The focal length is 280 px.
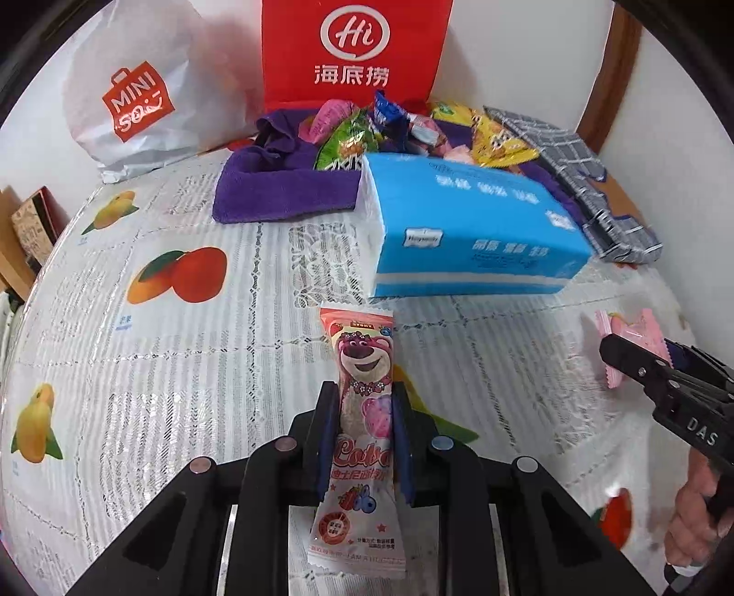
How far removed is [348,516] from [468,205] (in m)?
0.156

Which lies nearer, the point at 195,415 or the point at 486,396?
the point at 195,415

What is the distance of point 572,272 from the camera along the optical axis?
0.530 ft

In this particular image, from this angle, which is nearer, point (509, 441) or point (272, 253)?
point (509, 441)

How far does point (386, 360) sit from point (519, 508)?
0.257 ft

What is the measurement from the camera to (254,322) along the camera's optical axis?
15.3cm

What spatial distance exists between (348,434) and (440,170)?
0.156m

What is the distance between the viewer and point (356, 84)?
273 millimetres

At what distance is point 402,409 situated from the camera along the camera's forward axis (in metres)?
0.096

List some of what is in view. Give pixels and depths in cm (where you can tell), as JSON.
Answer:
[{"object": "pink packet", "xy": [629, 330]}, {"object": "fruit-print tablecloth", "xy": [161, 390], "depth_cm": 12.3}, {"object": "long bear-printed snack stick", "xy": [363, 367], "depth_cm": 11.2}]

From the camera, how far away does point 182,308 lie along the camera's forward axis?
0.152 m

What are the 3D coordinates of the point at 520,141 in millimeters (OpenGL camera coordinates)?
(162, 181, -212)

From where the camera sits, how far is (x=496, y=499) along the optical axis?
0.202 ft

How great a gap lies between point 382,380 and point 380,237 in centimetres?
6.6

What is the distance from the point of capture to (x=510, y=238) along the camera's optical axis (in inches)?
5.28

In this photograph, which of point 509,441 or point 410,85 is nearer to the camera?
point 509,441

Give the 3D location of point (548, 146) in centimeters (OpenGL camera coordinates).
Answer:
(33.7, 31.1, -35.4)

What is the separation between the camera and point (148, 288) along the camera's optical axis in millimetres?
158
